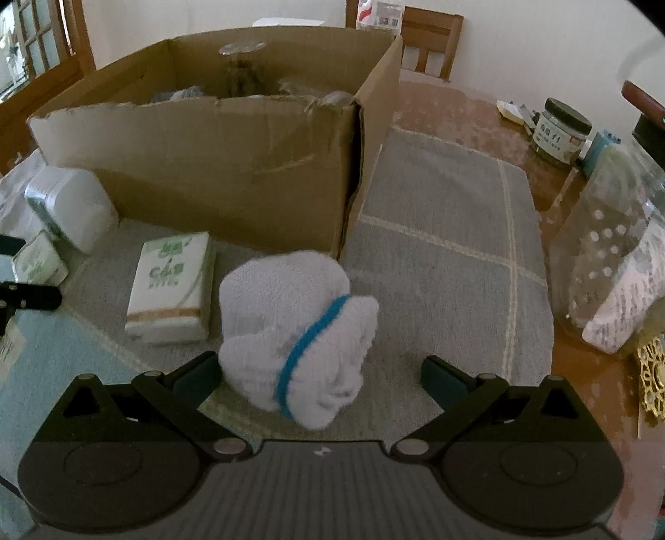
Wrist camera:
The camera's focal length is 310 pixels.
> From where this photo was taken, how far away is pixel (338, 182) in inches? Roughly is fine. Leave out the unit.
5
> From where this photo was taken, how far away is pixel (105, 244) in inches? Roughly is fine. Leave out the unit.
8
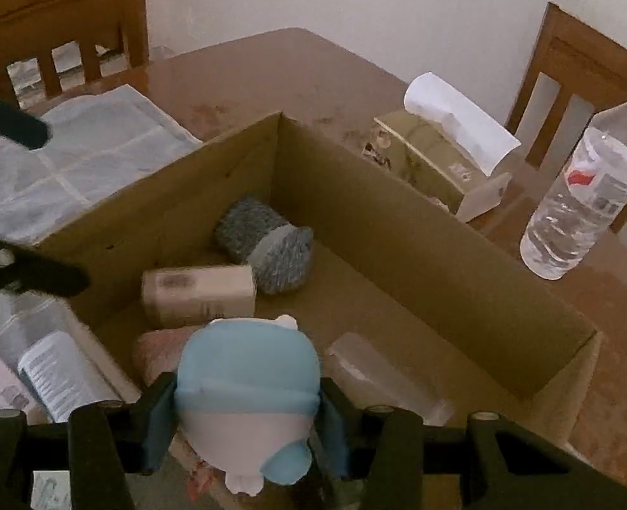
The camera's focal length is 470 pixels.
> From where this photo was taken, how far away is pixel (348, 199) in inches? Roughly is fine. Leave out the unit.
14
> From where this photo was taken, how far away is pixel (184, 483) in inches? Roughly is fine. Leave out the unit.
10
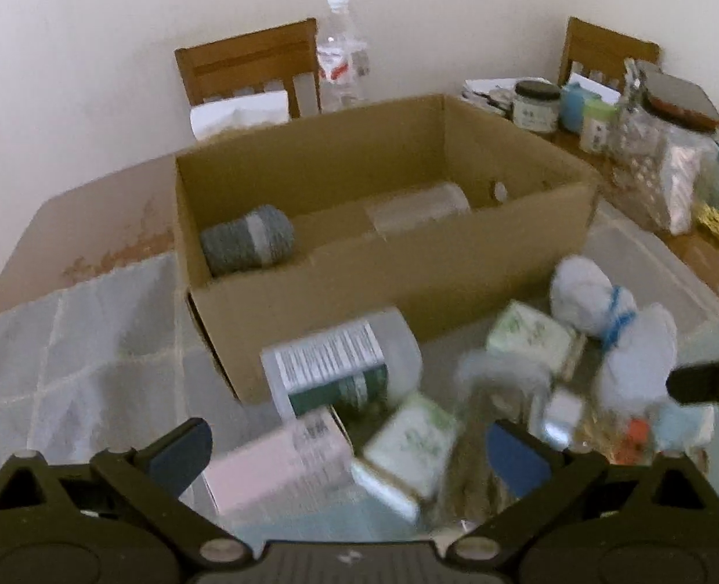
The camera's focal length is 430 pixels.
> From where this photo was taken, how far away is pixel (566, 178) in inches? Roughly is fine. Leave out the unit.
12
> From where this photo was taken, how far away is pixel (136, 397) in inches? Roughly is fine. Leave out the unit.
11
